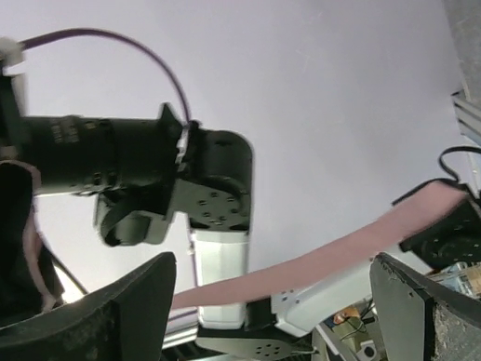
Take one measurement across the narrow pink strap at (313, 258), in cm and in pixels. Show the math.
Physical size ≈ 29.1 cm
Edges: (209, 304), (464, 193)
Size in the image = sqrt((464 - 209)^2 + (304 - 193)^2) = 278 px
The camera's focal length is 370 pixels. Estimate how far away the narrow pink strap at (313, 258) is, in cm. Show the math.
Depth = focal length * physical size / size in the image = 370 * 29.1 / 278 = 38.7 cm
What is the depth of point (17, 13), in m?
0.601
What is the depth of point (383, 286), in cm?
13.3
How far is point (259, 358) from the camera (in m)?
0.488
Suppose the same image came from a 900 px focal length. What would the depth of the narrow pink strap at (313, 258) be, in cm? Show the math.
Depth = focal length * physical size / size in the image = 900 * 29.1 / 278 = 94.2 cm
